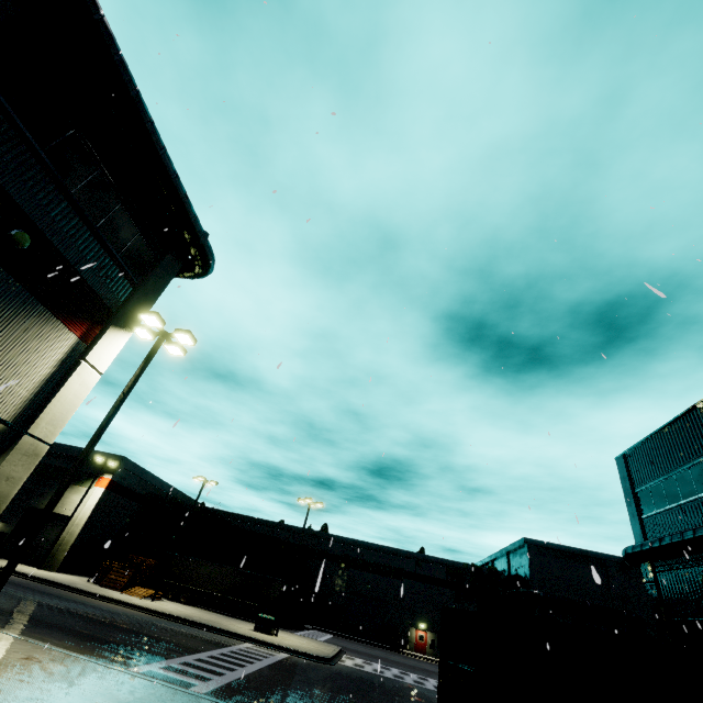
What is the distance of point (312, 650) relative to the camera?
79.2 feet

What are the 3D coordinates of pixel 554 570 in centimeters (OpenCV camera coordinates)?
(2764, 2989, 4794)

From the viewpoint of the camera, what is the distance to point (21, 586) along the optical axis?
22500mm

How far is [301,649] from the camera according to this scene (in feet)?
76.7

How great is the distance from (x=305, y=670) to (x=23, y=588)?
1843cm

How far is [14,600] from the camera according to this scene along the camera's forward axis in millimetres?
17922

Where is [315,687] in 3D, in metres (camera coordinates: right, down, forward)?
(-1.61, 15.11, 15.83)

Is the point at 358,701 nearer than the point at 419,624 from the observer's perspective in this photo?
Yes

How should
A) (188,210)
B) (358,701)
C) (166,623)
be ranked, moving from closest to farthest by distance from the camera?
(188,210), (358,701), (166,623)

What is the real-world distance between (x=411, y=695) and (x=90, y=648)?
640 inches

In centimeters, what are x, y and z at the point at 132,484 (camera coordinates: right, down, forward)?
(-2494, 1519, 4000)

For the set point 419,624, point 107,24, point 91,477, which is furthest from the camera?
point 419,624

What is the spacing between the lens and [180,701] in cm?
937

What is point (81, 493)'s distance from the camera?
1420 inches

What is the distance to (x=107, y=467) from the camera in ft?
123

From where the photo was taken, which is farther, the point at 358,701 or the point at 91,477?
the point at 91,477

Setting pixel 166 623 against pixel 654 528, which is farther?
pixel 166 623

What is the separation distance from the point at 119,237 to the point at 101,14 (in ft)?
19.5

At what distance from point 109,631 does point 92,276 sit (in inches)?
656

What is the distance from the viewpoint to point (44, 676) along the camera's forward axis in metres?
8.77

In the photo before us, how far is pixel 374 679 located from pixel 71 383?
2364 cm

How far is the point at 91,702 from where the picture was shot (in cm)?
799

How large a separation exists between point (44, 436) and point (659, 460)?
29.4 m
